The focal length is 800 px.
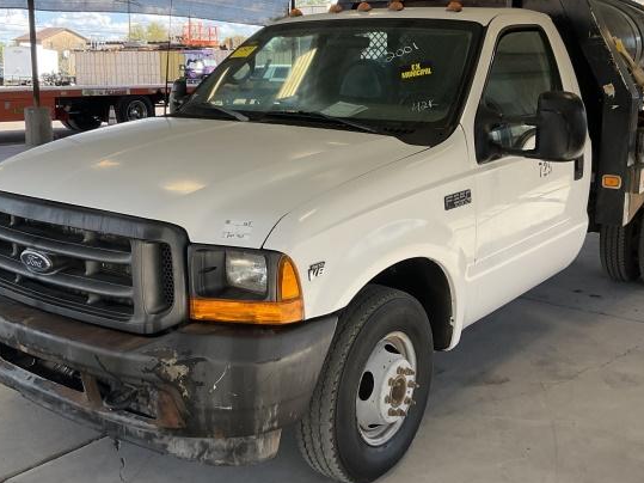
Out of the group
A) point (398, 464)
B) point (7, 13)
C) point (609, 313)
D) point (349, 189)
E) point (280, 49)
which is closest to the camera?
point (349, 189)

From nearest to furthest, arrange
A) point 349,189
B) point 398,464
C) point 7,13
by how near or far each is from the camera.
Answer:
point 349,189 → point 398,464 → point 7,13

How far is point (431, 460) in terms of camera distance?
11.7 ft

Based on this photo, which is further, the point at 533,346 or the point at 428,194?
the point at 533,346

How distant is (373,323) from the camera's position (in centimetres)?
312

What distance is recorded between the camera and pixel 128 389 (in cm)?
283

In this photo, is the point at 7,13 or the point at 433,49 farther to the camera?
the point at 7,13

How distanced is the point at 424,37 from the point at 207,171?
1.56 m

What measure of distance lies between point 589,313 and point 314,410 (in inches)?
123

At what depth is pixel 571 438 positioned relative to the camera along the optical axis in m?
3.76

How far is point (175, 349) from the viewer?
2.73 metres

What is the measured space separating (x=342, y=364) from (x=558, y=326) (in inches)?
106

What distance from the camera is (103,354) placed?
9.20 ft

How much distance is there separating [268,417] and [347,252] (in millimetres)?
649

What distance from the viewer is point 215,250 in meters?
2.78

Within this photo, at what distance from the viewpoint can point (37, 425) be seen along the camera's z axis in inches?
155

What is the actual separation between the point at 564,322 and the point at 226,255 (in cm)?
327

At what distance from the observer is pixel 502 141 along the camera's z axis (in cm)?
376

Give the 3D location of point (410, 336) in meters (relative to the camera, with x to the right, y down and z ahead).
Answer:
(0.38, 0.40, 3.41)

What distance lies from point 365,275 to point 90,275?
3.39 ft

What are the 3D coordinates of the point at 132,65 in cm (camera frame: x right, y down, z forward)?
(-469, -435, 1954)

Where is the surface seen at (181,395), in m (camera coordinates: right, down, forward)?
(-0.48, 0.52, 2.73)
